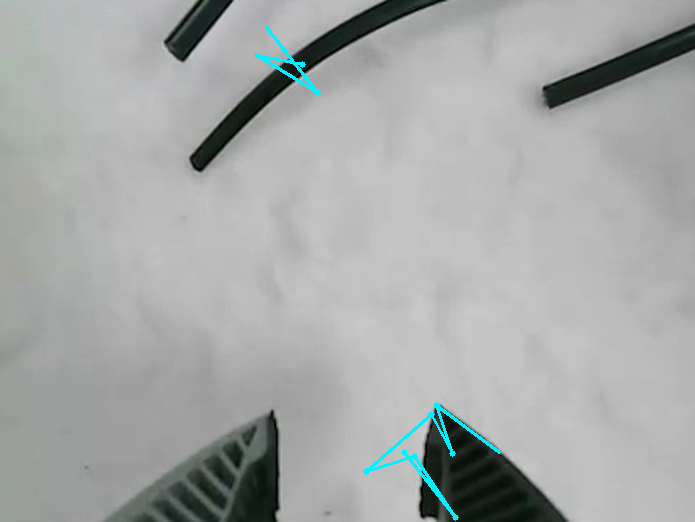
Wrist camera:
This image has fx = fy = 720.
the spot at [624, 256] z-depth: 14 cm
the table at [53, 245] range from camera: 15 cm
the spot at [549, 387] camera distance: 14 cm
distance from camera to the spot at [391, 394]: 14 cm
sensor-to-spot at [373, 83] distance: 15 cm
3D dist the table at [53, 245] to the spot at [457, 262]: 8 cm
